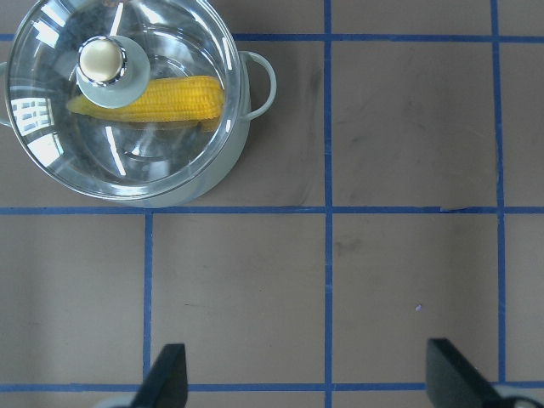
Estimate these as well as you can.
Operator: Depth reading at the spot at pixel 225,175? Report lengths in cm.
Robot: 49.8
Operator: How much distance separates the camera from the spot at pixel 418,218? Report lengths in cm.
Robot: 53.6
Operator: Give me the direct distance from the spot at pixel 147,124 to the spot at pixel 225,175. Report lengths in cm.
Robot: 11.1
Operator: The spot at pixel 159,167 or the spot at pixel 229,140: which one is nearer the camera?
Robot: spot at pixel 229,140
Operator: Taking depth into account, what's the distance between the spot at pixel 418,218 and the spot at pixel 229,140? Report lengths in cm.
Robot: 28.9
